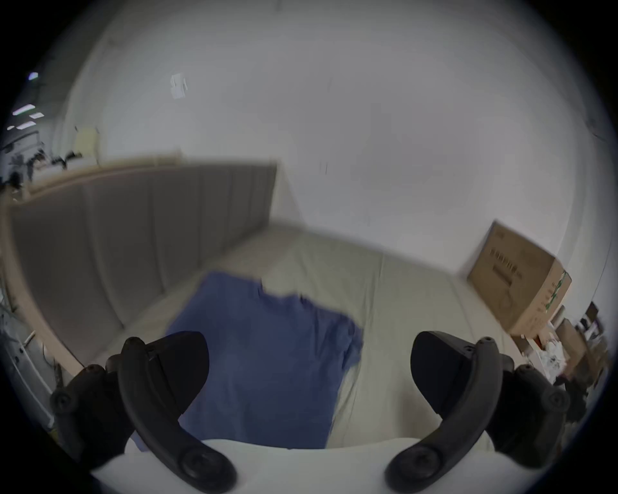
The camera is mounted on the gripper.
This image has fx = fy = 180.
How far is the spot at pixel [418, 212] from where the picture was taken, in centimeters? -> 97.7 cm, roughly.
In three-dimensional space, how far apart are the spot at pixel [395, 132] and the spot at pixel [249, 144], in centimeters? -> Around 87.3 cm.
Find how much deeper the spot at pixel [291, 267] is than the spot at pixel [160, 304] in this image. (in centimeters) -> The spot at pixel [291, 267] sits 26.3 cm further back.
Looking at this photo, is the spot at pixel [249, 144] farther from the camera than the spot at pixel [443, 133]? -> Yes
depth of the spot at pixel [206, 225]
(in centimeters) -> Looks like 51.8 cm.
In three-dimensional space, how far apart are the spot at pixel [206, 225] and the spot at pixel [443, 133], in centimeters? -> Close to 126.6 cm.
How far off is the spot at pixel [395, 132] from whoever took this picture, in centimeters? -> 81.4 cm from the camera.
